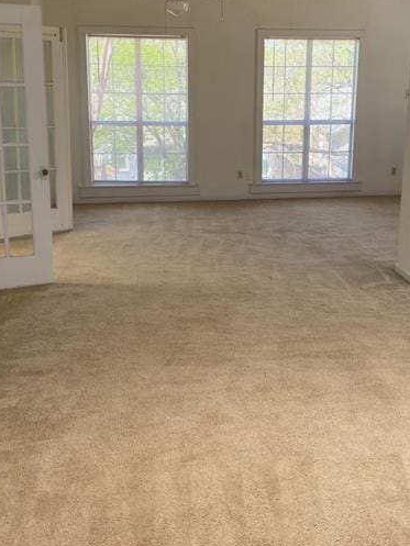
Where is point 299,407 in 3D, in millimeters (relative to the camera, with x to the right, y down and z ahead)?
(464, 650, 3048)

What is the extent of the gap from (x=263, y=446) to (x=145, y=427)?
0.55 metres

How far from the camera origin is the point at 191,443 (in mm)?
2772

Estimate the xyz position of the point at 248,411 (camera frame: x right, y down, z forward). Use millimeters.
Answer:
(214, 661, 3018)

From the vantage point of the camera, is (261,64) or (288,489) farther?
(261,64)

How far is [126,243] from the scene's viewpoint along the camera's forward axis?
20.0ft

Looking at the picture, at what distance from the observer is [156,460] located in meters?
2.66

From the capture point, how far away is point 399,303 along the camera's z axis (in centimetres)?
437

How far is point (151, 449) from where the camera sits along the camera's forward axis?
2735 mm

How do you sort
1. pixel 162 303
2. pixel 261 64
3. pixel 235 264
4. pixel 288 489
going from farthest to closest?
pixel 261 64 → pixel 235 264 → pixel 162 303 → pixel 288 489

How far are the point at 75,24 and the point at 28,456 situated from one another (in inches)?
244

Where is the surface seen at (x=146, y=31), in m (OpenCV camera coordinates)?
(-0.74, -3.04, 7.50)

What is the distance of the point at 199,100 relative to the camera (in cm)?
781

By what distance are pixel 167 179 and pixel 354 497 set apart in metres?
6.21

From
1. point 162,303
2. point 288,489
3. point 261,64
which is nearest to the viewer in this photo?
point 288,489

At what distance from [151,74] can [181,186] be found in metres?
1.50

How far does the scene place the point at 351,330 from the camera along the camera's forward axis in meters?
3.93

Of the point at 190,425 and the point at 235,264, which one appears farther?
the point at 235,264

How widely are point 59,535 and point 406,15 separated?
776 centimetres

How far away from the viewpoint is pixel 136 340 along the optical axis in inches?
151

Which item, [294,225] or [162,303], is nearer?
[162,303]

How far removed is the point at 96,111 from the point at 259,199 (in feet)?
7.98

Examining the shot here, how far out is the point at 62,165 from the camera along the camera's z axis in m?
6.37
